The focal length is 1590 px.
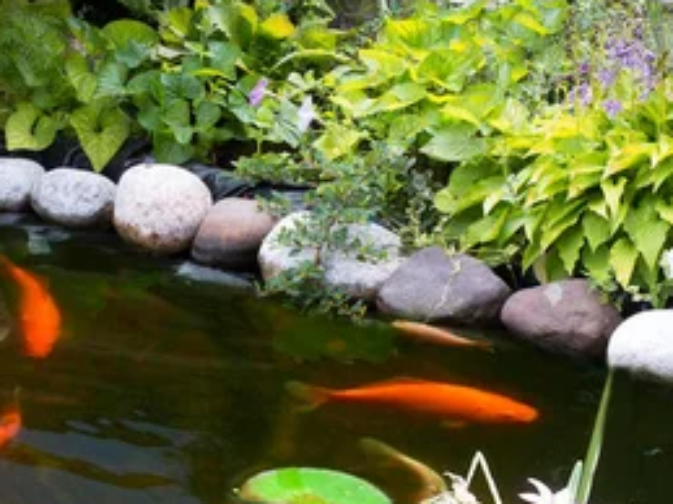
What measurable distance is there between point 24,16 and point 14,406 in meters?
2.00

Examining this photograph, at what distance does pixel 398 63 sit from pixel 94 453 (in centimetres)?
180

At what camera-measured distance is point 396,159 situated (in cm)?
440

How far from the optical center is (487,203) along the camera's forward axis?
4164 mm

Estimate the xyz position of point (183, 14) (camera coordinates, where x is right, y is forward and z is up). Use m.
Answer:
(-0.49, 5.10, 0.77)

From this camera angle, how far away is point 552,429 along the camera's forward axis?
357 centimetres

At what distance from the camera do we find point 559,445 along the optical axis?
11.5 ft

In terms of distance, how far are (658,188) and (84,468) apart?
5.52 ft

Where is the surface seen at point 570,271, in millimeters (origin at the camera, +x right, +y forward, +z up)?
(586, 4090, -49)

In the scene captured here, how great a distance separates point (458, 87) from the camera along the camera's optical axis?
14.7 ft

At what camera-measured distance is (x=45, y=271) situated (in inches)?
173

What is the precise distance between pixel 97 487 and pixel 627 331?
4.70 ft

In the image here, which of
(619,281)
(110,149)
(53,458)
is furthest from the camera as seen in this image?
(110,149)

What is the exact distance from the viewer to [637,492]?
3.31 meters

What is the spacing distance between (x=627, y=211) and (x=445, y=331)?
1.78ft

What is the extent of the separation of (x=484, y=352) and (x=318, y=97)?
1274 millimetres

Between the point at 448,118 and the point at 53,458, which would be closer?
the point at 53,458

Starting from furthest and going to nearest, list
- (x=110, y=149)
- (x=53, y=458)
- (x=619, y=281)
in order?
(x=110, y=149), (x=619, y=281), (x=53, y=458)

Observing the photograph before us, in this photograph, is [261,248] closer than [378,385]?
No

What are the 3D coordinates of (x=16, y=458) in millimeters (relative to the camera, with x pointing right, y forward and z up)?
(-649, 3189, -422)

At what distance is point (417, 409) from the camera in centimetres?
359

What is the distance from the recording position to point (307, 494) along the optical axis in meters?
3.05
